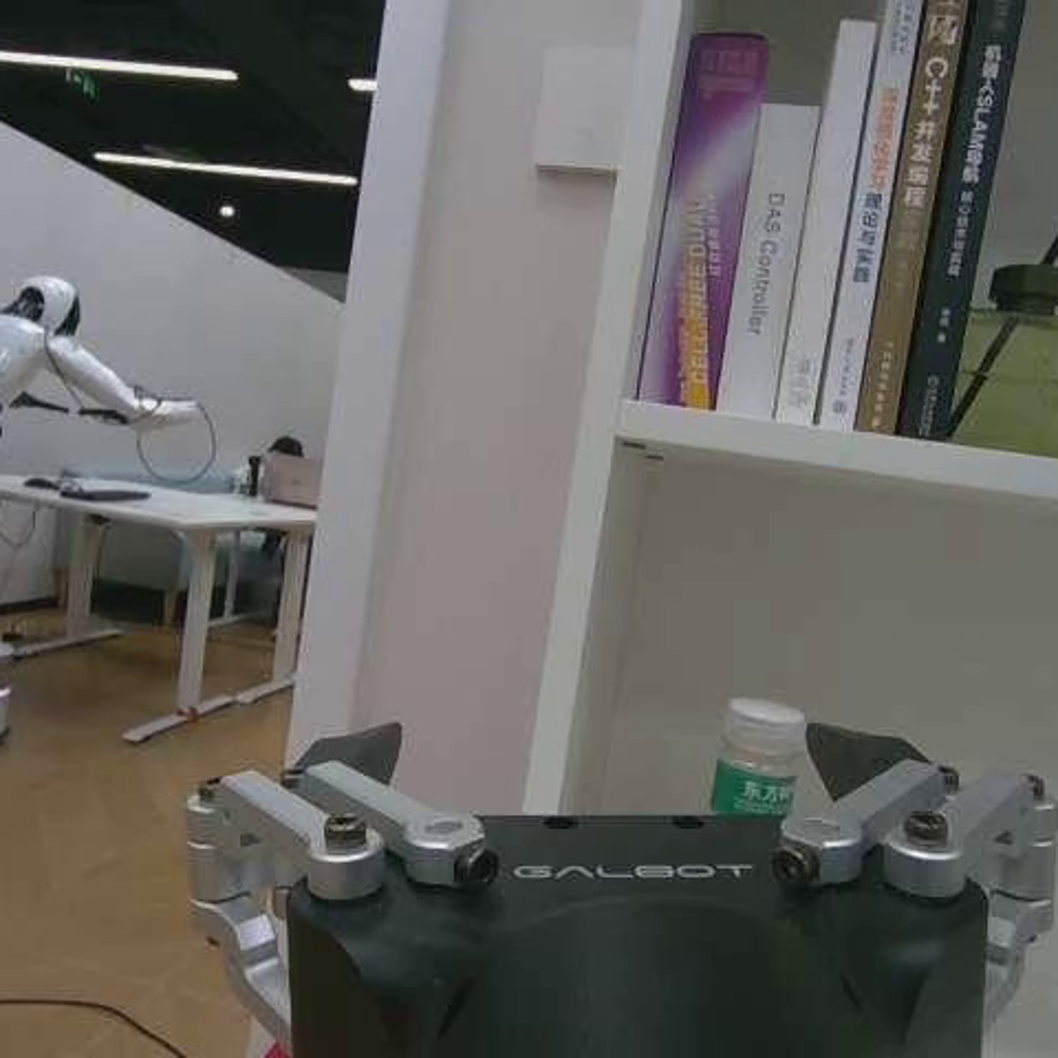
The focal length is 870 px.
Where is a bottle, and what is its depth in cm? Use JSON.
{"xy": [761, 754], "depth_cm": 43.0}
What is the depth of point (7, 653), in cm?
250.1
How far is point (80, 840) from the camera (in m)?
2.066
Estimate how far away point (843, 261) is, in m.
0.444
